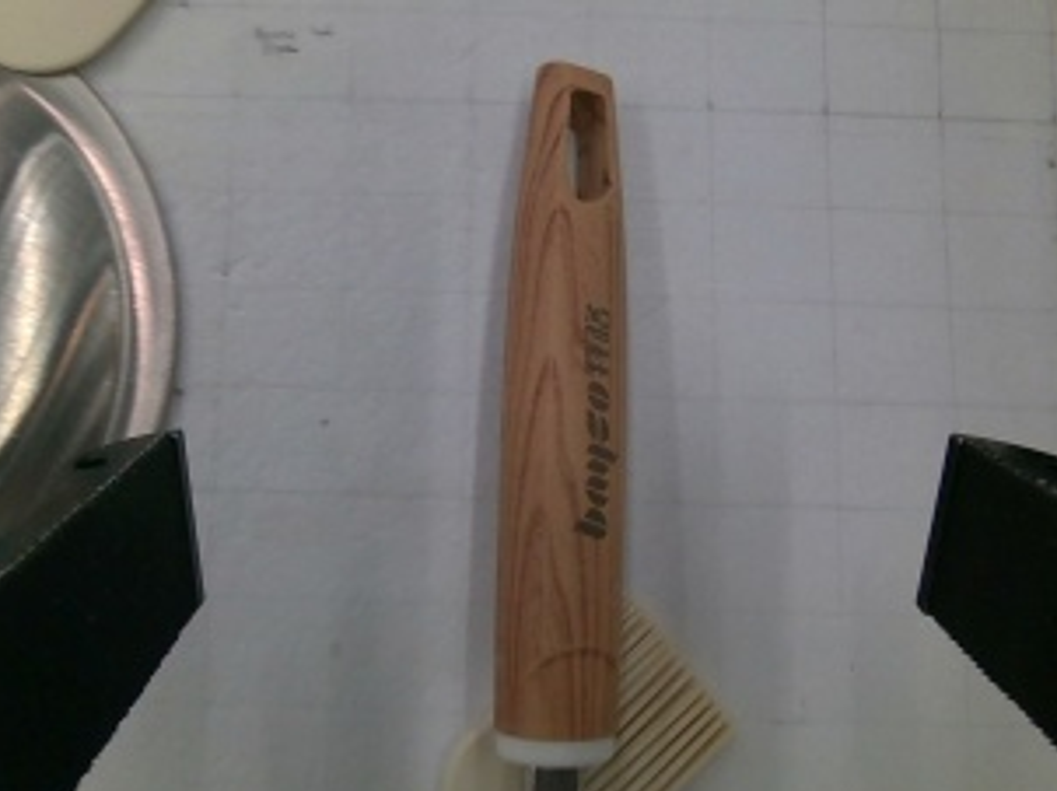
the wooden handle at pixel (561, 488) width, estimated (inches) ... 0.8
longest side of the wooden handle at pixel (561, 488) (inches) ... 4.7
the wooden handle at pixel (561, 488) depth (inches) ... 4.8
